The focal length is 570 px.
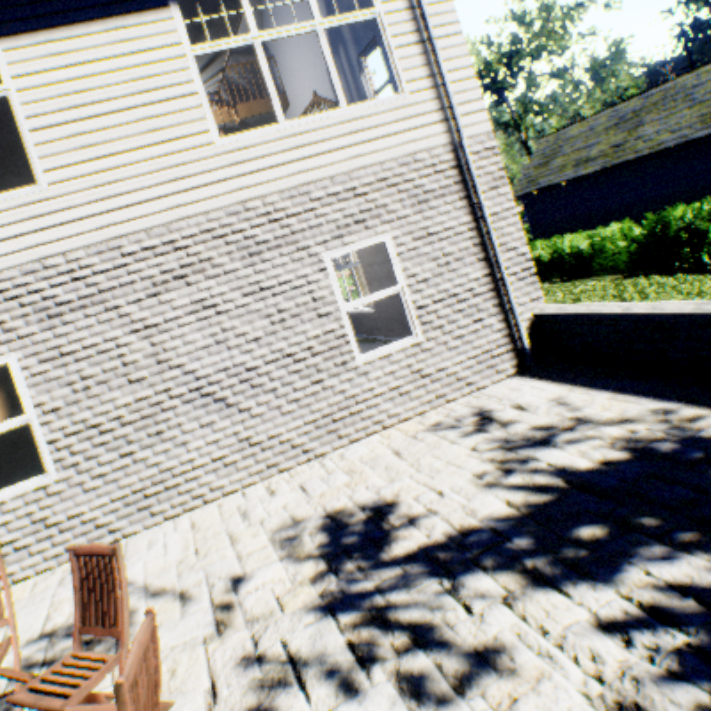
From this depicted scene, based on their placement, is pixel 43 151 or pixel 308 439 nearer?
pixel 43 151

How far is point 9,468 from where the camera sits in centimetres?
963

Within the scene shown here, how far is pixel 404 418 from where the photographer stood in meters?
8.16

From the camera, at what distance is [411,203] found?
26.2ft

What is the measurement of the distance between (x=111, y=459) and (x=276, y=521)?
7.38 feet

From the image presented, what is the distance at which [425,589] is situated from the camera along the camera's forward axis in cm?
444

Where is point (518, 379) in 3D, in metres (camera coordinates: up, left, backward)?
(-0.29, -2.28, -8.52)

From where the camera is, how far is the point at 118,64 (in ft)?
21.2

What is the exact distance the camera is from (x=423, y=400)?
825 cm

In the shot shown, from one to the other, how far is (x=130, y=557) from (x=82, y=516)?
0.90 metres

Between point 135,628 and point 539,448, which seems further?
point 539,448

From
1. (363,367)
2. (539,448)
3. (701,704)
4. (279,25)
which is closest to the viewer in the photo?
(701,704)

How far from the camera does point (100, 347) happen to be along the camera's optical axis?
6668 mm

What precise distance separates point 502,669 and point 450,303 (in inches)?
212

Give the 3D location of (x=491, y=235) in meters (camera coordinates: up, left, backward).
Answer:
(1.77, -1.93, -8.31)

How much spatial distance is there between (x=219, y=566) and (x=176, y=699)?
165 centimetres

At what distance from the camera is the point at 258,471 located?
748 cm

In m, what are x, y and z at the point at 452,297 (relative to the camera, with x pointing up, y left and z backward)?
(0.87, -1.35, -8.30)

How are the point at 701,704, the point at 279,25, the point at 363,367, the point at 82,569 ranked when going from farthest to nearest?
1. the point at 279,25
2. the point at 363,367
3. the point at 82,569
4. the point at 701,704

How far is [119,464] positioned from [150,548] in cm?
107

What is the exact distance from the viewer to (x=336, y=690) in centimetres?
372

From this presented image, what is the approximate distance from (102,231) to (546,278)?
18572mm

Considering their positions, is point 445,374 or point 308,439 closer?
point 308,439
